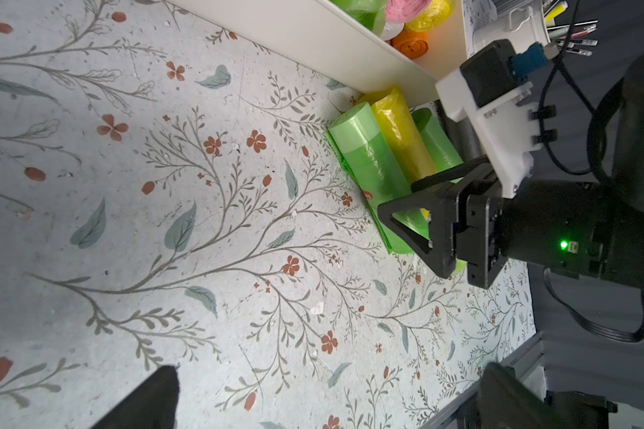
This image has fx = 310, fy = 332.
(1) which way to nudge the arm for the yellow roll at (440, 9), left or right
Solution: Right.
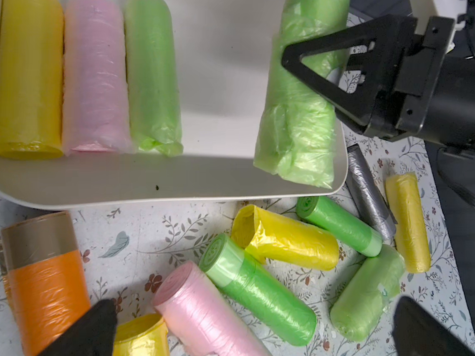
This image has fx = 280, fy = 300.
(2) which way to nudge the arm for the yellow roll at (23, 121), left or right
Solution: Left.
